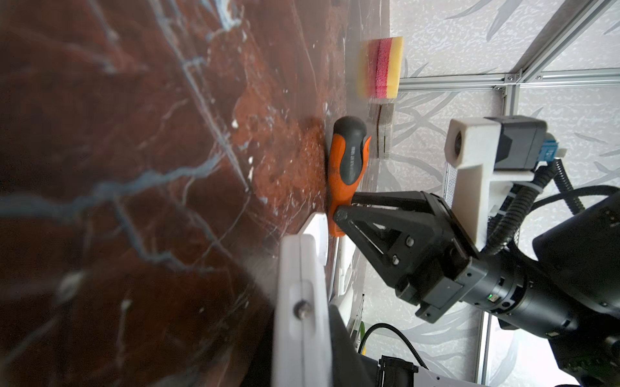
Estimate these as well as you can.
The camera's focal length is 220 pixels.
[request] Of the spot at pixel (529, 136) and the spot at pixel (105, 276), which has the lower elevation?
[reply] The spot at pixel (105, 276)
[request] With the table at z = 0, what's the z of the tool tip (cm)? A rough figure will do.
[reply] Around 3 centimetres
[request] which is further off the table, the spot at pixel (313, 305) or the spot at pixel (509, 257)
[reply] The spot at pixel (509, 257)
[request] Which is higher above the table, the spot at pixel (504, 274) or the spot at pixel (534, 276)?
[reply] The spot at pixel (534, 276)
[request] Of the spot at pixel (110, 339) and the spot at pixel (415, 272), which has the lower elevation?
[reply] The spot at pixel (110, 339)
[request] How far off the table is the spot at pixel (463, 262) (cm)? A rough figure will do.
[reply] Around 11 centimetres
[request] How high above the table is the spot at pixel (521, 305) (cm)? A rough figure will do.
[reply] Around 16 centimetres
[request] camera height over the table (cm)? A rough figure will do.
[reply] Around 6 centimetres
